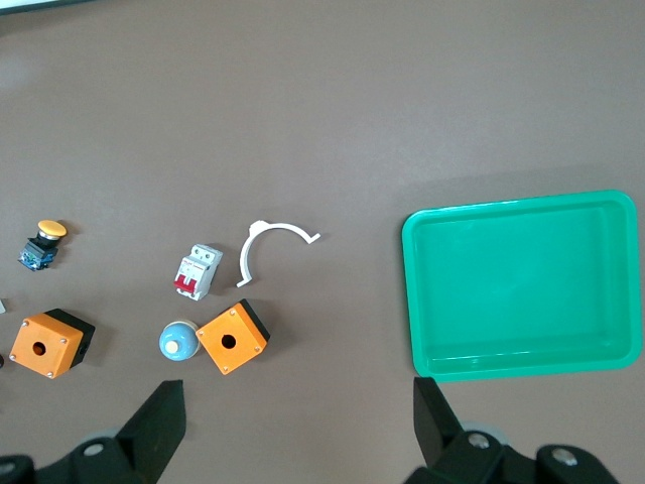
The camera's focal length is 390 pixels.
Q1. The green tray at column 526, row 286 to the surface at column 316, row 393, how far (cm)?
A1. Roughly 36.9 cm.

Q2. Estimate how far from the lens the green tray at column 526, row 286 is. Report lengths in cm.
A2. Roughly 59.2 cm.

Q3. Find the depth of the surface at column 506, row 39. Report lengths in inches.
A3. Roughly 22.2 in.

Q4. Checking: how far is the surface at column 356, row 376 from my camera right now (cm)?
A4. Roughly 62.4 cm.

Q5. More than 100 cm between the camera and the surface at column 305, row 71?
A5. No.

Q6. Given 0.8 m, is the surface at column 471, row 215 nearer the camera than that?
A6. Yes.

